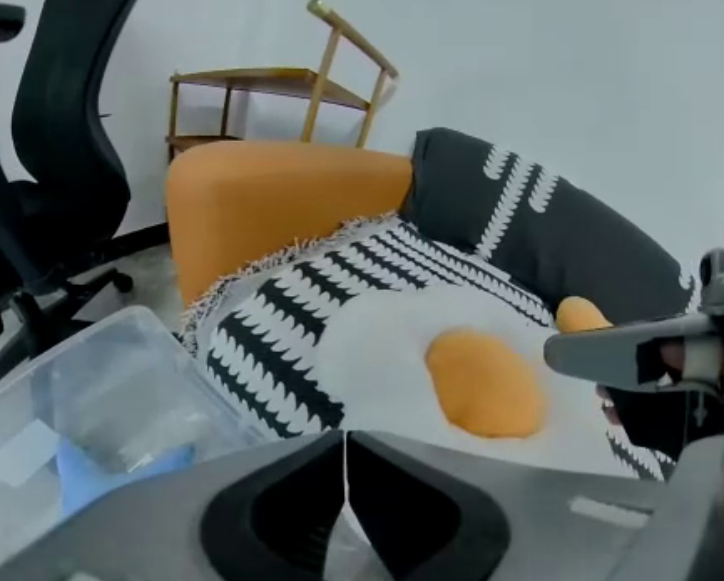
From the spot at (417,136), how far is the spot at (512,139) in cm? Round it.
25
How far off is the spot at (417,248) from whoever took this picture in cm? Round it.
54
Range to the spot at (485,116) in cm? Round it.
58
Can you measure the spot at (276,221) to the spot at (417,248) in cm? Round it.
32
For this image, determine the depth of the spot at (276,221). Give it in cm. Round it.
31
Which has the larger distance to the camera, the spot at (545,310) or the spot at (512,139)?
spot at (512,139)
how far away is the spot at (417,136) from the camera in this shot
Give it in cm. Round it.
63
